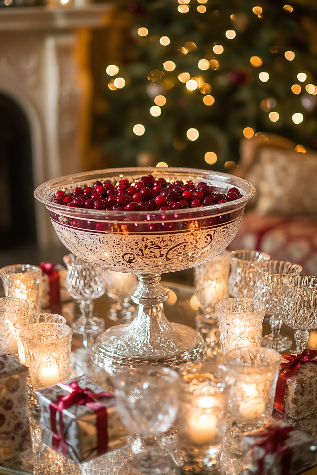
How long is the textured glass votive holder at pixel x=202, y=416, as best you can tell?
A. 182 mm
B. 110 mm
B

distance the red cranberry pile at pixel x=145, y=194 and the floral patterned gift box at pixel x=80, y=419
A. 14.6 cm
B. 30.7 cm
B

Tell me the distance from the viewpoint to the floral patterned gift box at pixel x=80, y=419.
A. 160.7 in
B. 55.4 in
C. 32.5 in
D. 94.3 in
C

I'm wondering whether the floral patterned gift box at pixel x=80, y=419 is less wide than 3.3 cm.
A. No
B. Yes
A

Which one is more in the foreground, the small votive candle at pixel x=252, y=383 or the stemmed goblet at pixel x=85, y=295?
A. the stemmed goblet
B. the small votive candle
B

